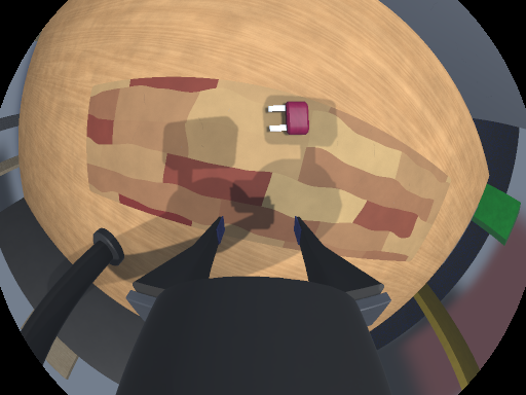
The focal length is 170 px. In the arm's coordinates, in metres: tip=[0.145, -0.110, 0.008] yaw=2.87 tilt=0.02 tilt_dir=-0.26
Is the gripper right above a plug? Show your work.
Plug: at (293, 116)
Where the gripper would land: (261, 191)
Gap right in the picture ≈ 0.032 m
Gap up in the picture ≈ 0.089 m
Picture right, in the arm's axes = (cos(yaw), sin(yaw)) = (cos(2.87), sin(2.87)) = (-0.963, 0.268)
Picture up, in the arm's axes = (-sin(yaw), cos(yaw)) = (-0.268, -0.963)
Move = gap right * picture right + gap up * picture up = 0.032 * (-0.963, 0.268) + 0.089 * (-0.268, -0.963) = (-0.055, -0.077) m
Goal = tip + move = (0.145, -0.110) + (-0.055, -0.077) = (0.090, -0.187) m
Distance to move = sqrt((-0.055)^2 + (-0.077)^2) = 0.095 m
Lined up (within 0.02 m)? 0.095 >= 0.02, so no
